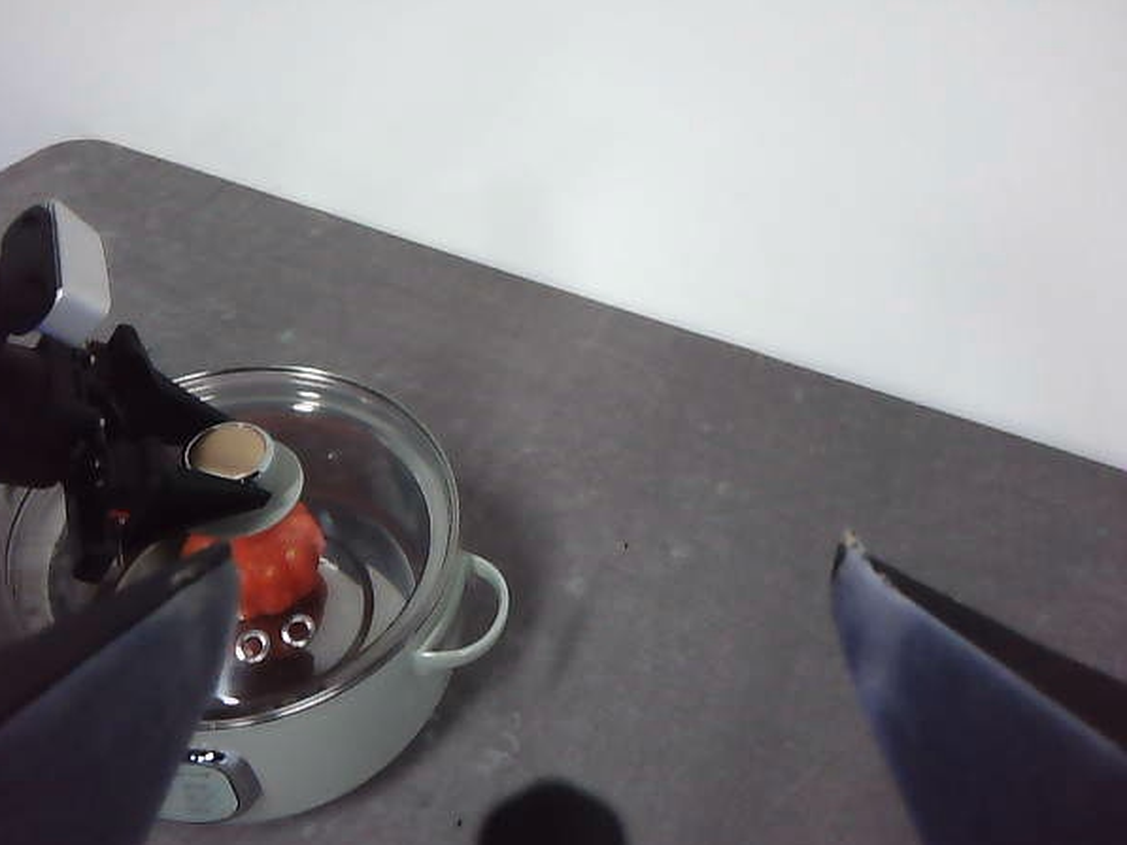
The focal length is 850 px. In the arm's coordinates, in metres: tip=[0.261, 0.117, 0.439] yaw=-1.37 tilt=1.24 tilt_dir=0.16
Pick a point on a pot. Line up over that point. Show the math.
Pot: pixel (316, 706)
Going straight down, the gripper lands: below the image
Gap right in the image ≈ -0.067 m
Gap up in the image ≈ 0.134 m
Image right, in the arm's axes = (cos(yaw), sin(yaw)) = (cos(-1.37), sin(-1.37)) = (0.199, -0.980)
Image up, in the arm's axes = (-sin(yaw), cos(yaw)) = (0.980, 0.199)
Move = gap right · image right + gap up · image up = -0.067 · (0.199, -0.980) + 0.134 · (0.980, 0.199) = (0.118, 0.092) m
Goal = tip + move = (0.261, 0.117) + (0.118, 0.092) = (0.379, 0.209) m
Length of the move = √(0.118² + 0.092²) = 0.150 m
Lined up before moving (within 0.02 m)? 0.150 ≥ 0.02, so no
